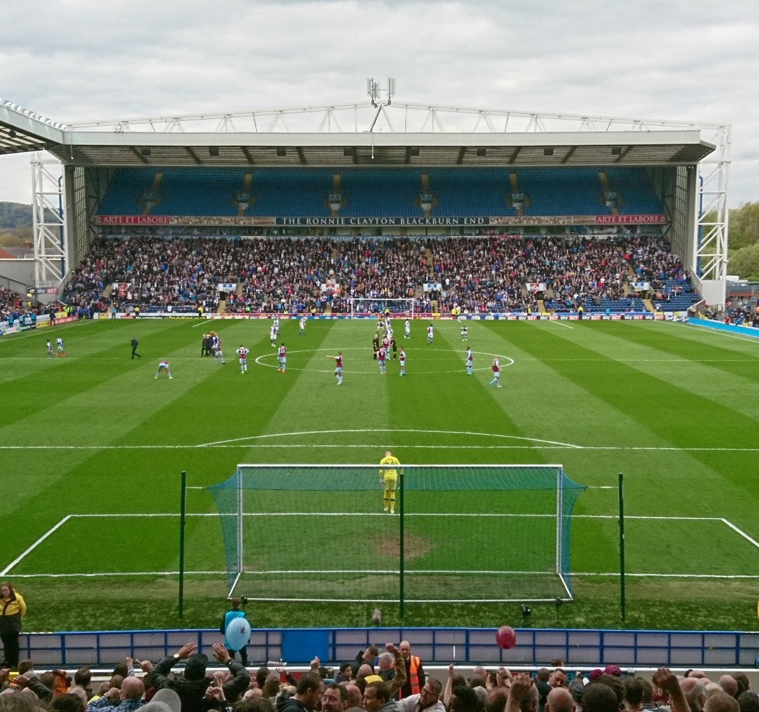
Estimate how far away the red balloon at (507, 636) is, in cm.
1054.7
